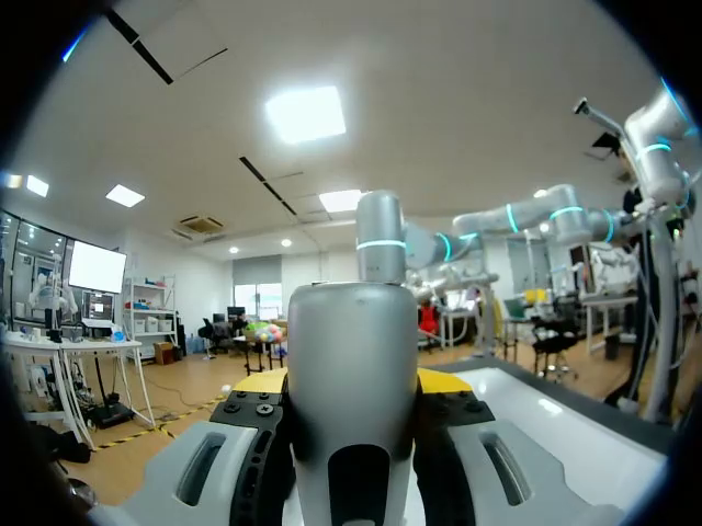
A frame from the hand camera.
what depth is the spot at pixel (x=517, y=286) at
It's about 4.35 m away.
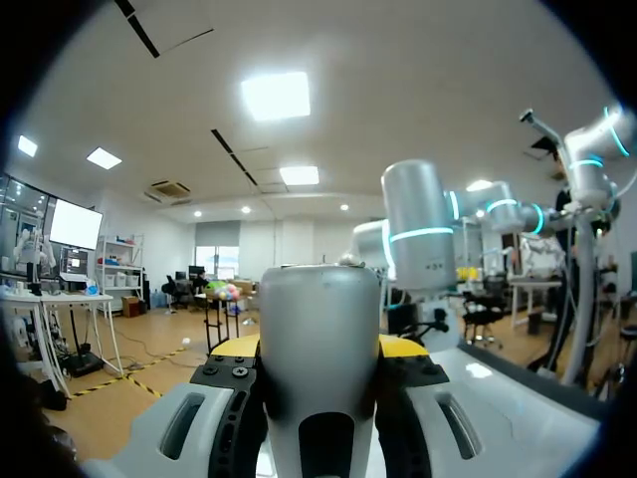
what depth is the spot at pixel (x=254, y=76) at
It's about 1.33 m away.
